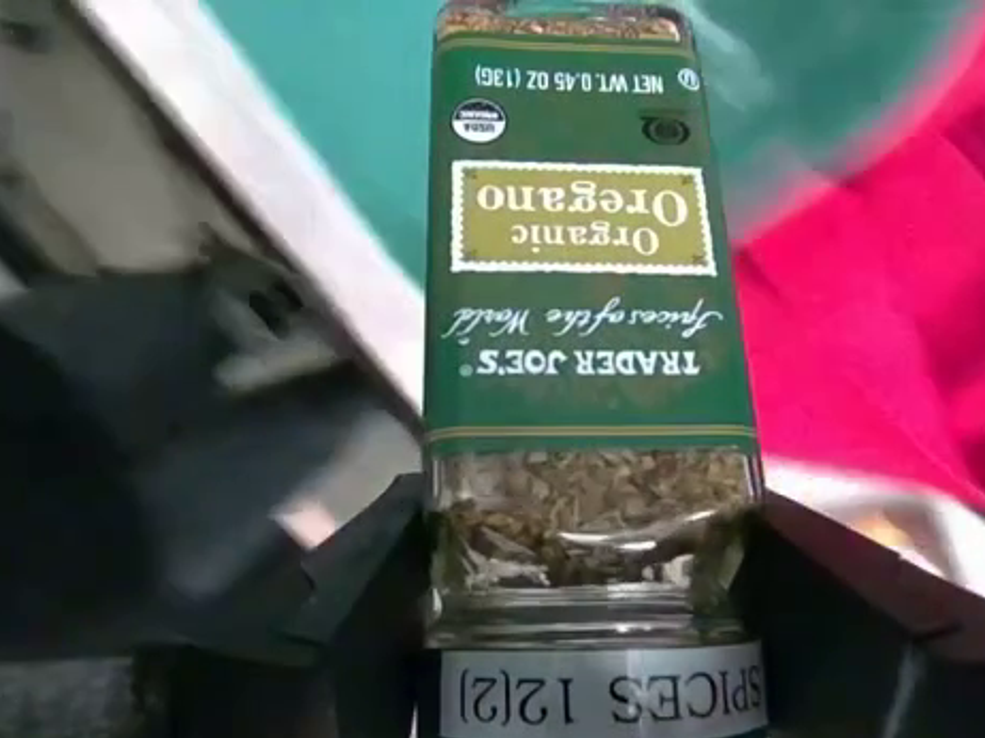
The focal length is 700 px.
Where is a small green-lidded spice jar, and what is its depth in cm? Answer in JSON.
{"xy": [593, 459], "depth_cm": 8.1}
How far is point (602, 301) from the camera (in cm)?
8.9
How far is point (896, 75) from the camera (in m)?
0.24
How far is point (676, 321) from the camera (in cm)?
8.8
